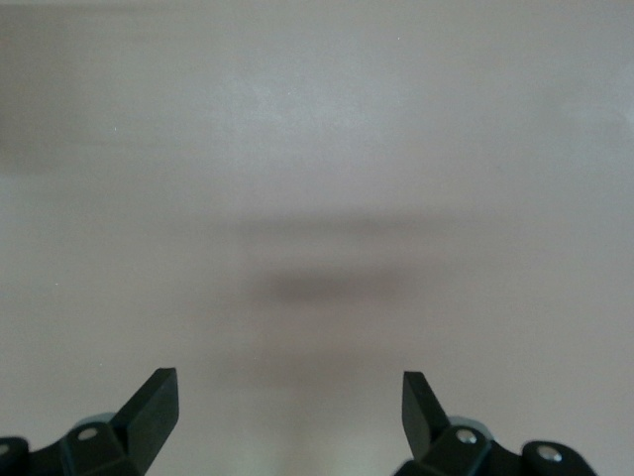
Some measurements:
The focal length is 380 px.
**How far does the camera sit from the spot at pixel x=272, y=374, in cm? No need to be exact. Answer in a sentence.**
The spot at pixel x=272, y=374 lies at roughly 59 cm from the camera.

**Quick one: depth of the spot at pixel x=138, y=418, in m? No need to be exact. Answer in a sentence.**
The spot at pixel x=138, y=418 appears at a camera distance of 0.12 m.

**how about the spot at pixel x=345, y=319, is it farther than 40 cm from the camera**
yes

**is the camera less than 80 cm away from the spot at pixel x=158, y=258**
yes

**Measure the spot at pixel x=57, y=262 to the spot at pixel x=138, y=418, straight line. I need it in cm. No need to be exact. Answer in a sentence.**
Measured point to point, the spot at pixel x=57, y=262 and the spot at pixel x=138, y=418 are 54 cm apart.

